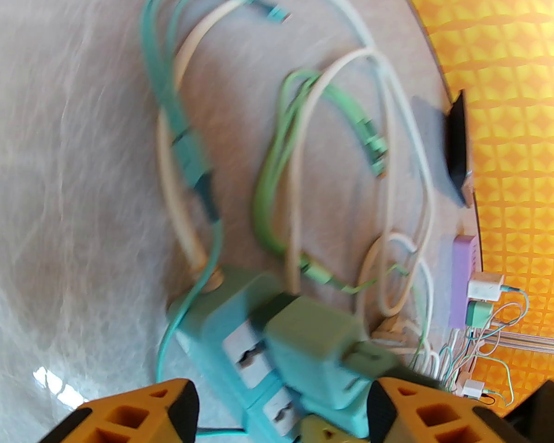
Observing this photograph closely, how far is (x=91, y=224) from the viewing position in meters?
0.116

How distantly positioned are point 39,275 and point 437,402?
151 millimetres

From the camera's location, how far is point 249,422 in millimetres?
143

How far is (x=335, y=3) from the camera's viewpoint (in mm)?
225

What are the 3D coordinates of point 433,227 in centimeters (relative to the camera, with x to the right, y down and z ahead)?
(20.1, 0.5, 36.4)

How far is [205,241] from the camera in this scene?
15.5 centimetres

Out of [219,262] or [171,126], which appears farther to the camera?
[219,262]

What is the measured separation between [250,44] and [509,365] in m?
1.066

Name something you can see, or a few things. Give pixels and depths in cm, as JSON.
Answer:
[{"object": "socket strip", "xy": [209, 311], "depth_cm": 12.2}]

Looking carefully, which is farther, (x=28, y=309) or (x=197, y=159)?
(x=197, y=159)

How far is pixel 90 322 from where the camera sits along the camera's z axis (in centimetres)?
11.4

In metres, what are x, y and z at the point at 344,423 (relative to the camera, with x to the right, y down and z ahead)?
(0.032, 0.093, 0.118)

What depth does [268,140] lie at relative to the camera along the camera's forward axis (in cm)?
18.0

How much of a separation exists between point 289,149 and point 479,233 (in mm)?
627

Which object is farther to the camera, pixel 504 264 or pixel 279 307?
pixel 504 264

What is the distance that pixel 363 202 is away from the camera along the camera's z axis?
248 millimetres

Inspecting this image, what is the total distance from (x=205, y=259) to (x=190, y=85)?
0.090m

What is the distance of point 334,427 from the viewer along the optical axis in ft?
0.414
